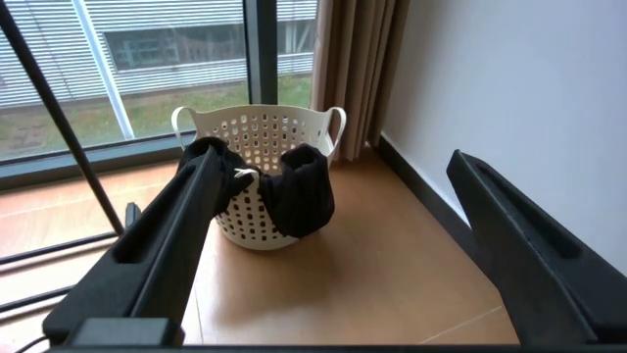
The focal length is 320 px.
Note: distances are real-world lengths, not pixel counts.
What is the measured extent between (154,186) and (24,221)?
0.391 metres

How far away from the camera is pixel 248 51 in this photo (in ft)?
3.971

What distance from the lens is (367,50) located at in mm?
1023

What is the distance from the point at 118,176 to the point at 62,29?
1.662 ft

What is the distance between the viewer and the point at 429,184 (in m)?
1.138

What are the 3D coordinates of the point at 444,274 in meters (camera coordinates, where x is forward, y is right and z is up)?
(0.968, 0.399, -0.291)

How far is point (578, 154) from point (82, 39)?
140.5 centimetres

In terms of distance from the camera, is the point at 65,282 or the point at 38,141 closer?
the point at 65,282

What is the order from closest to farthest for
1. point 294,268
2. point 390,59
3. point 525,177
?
point 525,177 → point 294,268 → point 390,59

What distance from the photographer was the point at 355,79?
1088mm

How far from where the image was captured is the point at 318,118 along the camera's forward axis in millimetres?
985

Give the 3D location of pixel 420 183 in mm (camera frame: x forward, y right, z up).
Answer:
(1181, 399, -20)

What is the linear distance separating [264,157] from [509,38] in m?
0.799

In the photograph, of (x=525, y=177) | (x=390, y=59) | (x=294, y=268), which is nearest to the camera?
(x=525, y=177)

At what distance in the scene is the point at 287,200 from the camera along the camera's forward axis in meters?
0.757

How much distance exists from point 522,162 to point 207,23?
3.547ft

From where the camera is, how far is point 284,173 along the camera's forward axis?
760mm

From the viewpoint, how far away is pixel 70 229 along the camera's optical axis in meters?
1.001

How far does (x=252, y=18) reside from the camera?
1.060 m

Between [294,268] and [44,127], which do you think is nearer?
[294,268]

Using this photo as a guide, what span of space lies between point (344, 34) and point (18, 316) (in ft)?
3.831

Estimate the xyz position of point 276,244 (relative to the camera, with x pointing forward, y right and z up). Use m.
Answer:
(0.962, -0.108, -0.199)

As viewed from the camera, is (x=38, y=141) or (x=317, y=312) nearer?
(x=317, y=312)
